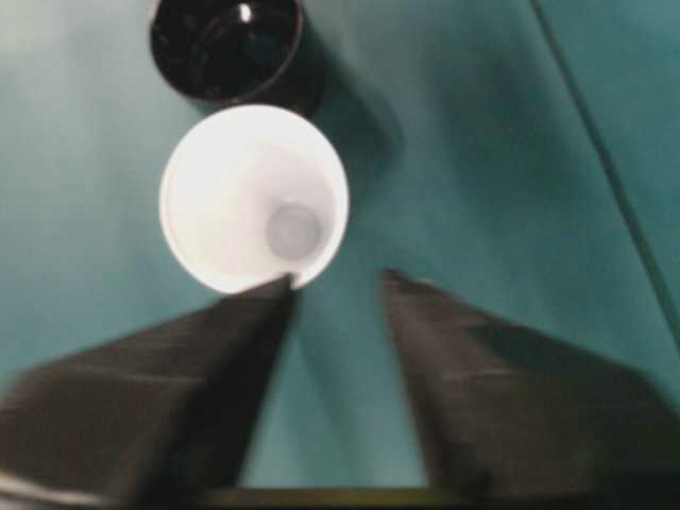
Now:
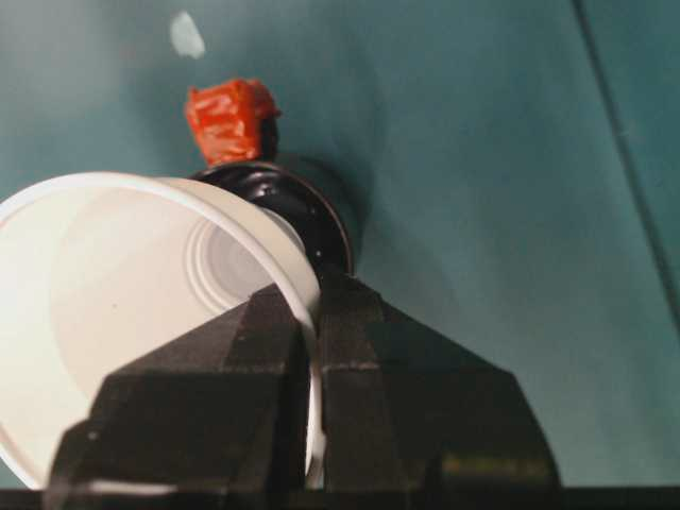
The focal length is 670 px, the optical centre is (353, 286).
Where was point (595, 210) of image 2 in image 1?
[515, 58]
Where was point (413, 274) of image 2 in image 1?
[368, 114]
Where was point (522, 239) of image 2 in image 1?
[456, 83]
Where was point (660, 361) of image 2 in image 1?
[587, 182]
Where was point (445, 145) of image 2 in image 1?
[393, 17]
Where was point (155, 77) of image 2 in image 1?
out of view
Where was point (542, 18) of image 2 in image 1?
out of view
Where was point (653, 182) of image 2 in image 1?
[561, 35]
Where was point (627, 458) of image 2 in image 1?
[569, 278]
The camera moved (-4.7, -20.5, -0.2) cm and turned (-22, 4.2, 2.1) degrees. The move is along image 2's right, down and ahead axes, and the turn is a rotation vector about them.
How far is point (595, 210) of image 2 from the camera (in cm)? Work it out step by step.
Match in image 1: (515, 58)
Lens distortion: small
Corrected for the turn = (515, 58) rotated by (22, -4.2, -2.1) degrees = (481, -291)
Parallax in y = -291 - 210 = -501 px
Pixels from centre = -291 - 286 = -577 px
Depth = (focal length × move down - pixels from centre × move ahead) / parallax = (670 × (-20.5) - (-577) × (-0.2)) / (-501) = (-13735 - 115.4) / (-501) = -13850.4 / (-501) = 27.6 cm
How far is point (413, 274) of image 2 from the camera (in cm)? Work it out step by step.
Match in image 1: (368, 114)
Lens distortion: small
Corrected for the turn = (368, 114) rotated by (22, -4.2, -2.1) degrees = (303, -208)
Parallax in y = -208 - 274 = -482 px
Pixels from centre = -208 - 286 = -494 px
Depth = (focal length × move down - pixels from centre × move ahead) / parallax = (670 × (-20.5) - (-494) × (-0.2)) / (-482) = (-13735 - 98.8) / (-482) = -13833.8 / (-482) = 28.7 cm
